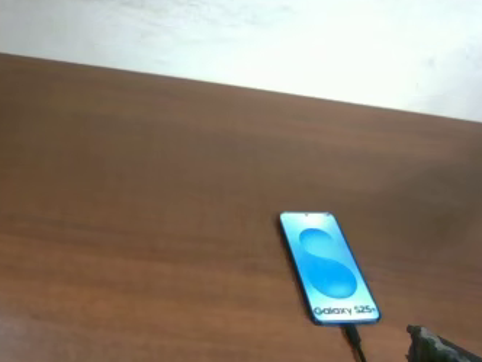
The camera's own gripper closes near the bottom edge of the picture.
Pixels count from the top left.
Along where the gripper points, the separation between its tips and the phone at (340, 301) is 32.6 cm.
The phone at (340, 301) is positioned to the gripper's right.
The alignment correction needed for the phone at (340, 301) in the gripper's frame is 16.0 cm right and 24.8 cm down.
